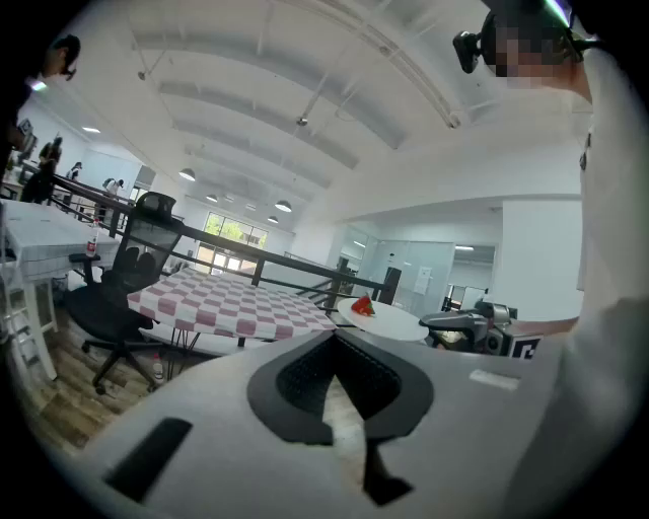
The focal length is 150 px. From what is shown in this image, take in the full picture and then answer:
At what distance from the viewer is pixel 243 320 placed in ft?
2.059

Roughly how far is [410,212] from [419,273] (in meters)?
2.075

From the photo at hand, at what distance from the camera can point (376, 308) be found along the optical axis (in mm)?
280

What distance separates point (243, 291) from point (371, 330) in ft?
3.401

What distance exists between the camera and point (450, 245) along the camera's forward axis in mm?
3156

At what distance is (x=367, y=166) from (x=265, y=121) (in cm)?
267.9

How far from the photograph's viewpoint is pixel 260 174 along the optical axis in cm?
483.6

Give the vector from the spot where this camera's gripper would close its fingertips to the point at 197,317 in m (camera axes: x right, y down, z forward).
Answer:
(-0.579, 0.206, 0.414)

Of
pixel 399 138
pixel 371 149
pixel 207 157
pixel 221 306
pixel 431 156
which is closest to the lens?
pixel 221 306

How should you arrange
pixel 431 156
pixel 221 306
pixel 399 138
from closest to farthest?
pixel 221 306
pixel 431 156
pixel 399 138

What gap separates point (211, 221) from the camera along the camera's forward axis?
550.0 cm

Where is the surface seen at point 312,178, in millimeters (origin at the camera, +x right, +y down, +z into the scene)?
(-516, -2600, 4682)

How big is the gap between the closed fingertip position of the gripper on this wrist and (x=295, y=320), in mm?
799

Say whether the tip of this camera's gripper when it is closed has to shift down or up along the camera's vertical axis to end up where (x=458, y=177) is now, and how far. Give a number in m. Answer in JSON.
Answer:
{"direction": "up", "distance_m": 1.119}

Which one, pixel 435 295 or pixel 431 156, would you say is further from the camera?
pixel 435 295

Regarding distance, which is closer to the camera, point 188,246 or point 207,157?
point 207,157

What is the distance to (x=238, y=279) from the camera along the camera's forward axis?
118.7 cm

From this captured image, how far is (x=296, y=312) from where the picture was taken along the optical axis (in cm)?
94.8

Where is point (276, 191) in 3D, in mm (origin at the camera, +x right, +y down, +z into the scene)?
(-2117, -2730, 5763)

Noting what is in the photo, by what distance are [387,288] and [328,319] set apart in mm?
1408

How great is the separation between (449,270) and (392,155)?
9.410 feet

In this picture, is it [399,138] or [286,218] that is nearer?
[399,138]

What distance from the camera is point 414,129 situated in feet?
6.951

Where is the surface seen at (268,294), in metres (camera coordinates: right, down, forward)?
(-0.462, 0.278, 1.116)

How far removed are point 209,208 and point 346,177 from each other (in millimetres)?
5635

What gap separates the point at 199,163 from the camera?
13.500ft

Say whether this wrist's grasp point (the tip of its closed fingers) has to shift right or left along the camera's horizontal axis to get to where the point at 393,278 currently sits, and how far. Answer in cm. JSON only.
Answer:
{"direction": "right", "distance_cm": 95.0}
